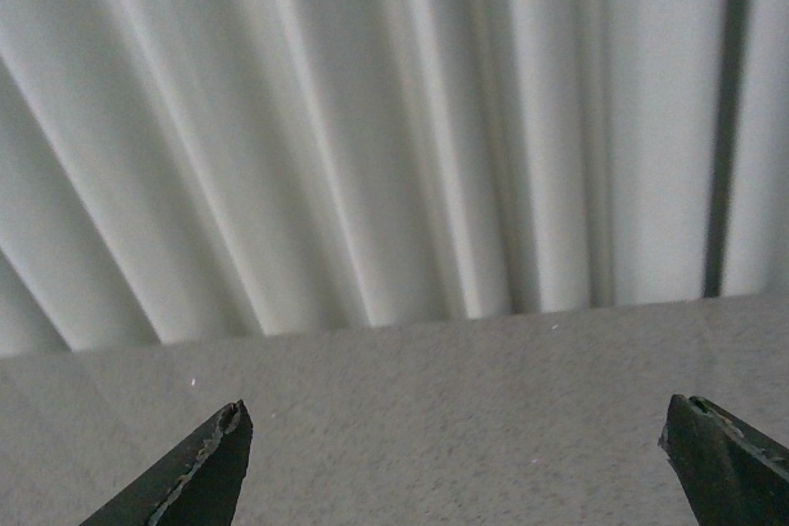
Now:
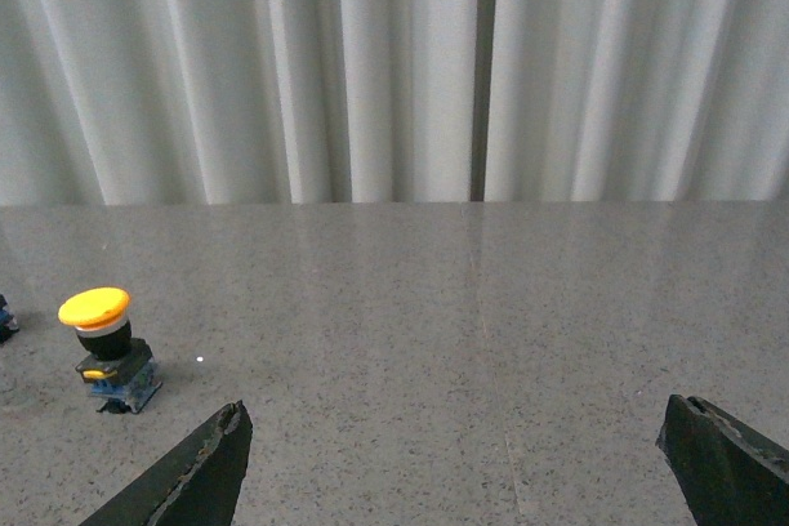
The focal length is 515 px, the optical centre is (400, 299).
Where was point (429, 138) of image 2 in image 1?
[643, 229]
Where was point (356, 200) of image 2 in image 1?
[547, 309]
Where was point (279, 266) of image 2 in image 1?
[482, 454]
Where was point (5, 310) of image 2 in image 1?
out of view
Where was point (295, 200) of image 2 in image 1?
[472, 314]
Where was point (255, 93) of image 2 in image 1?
[416, 200]
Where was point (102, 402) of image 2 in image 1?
out of view
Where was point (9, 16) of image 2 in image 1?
[159, 164]
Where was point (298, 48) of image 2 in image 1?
[468, 148]
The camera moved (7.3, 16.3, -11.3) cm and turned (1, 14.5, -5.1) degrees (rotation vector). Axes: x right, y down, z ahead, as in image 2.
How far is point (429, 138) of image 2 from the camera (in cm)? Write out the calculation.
Same point in image 1: (643, 229)
Lens distortion: small
With the camera's turn undone = (643, 229) rotated by (-1, -14.5, 5.1) degrees = (502, 258)
Parallax in y = 258 - 138 = 120 px
Pixels from centre = 258 - 299 = -41 px
Depth = (focal length * move down - pixels from centre * move ahead) / parallax = (515 * 16.3 - (-41) * (-11.3)) / 120 = (8394.5 - 463.3) / 120 = 7931.2 / 120 = 66.1 cm
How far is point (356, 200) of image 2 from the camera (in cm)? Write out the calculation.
Same point in image 1: (547, 309)
Lens distortion: small
With the camera's turn undone = (547, 309) rotated by (-1, -14.5, 5.1) degrees = (411, 324)
Parallax in y = 324 - 200 = 124 px
Pixels from centre = 324 - 299 = 25 px
Depth = (focal length * move down - pixels from centre * move ahead) / parallax = (515 * 16.3 - 25 * (-11.3)) / 124 = (8394.5 - (-282.5)) / 124 = 8677 / 124 = 70.0 cm
